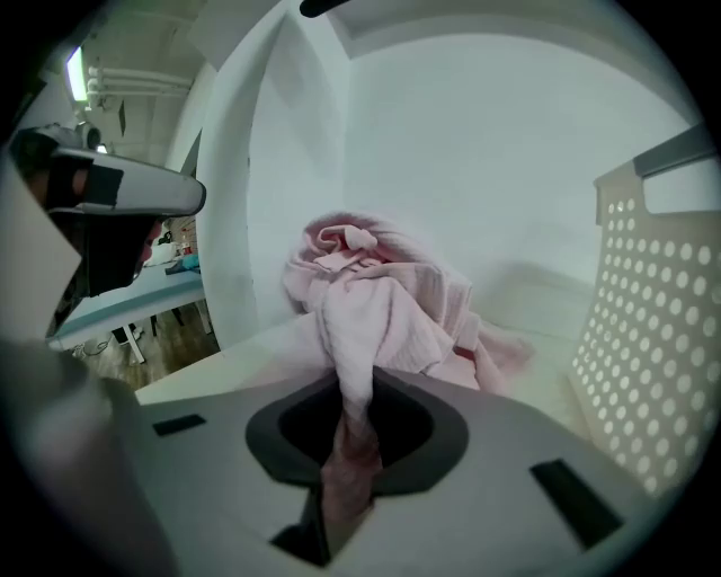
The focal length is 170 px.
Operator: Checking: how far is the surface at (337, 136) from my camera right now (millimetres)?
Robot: Approximately 255 millimetres.
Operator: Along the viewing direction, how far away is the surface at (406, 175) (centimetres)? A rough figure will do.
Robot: Approximately 24 centimetres.
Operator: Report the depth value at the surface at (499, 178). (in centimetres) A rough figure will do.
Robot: Approximately 17 centimetres.
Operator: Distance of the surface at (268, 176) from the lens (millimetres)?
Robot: Approximately 180 millimetres.
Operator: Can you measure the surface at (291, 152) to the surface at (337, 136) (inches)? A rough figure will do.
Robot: Approximately 5 inches.
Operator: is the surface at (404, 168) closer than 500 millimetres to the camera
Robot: Yes.
